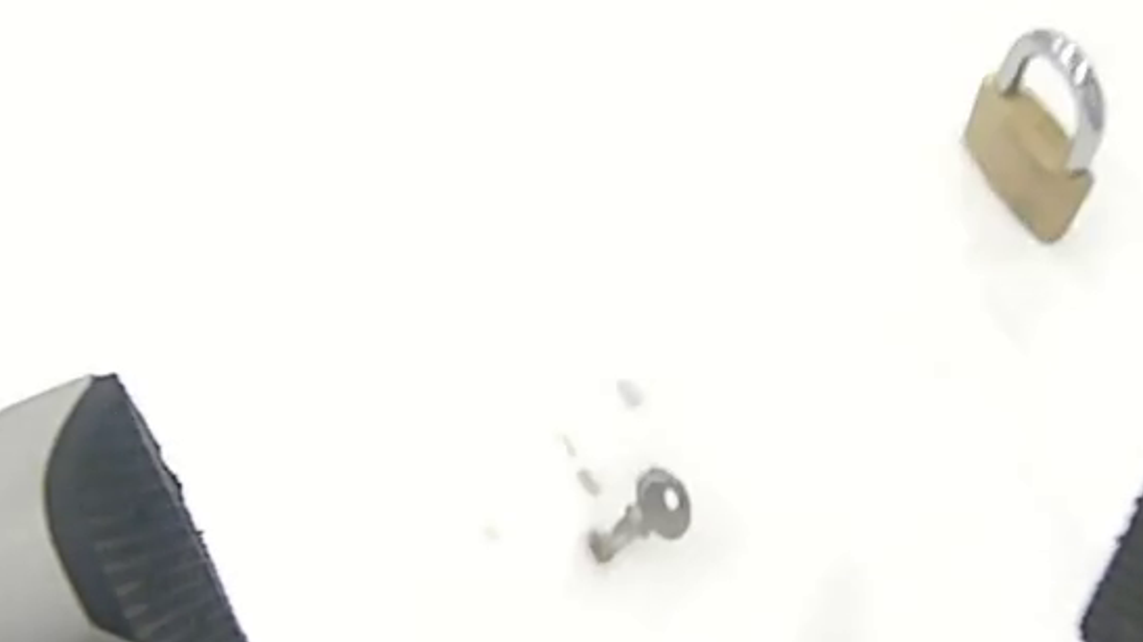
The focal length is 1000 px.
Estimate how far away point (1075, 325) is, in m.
0.297
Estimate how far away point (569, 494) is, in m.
0.295
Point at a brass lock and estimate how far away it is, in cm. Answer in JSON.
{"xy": [1035, 141], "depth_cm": 28.0}
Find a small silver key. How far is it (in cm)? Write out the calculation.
Position in the image: (644, 513)
Edge pixels: (608, 564), (682, 481)
Apparent size = sqrt((682 - 608)^2 + (564 - 481)^2) = 111 px
Physical size ≈ 3.2 cm
Depth = focal length * physical size / apparent size = 1000 * 3.2 / 111 = 28.8 cm
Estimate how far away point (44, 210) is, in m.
0.335
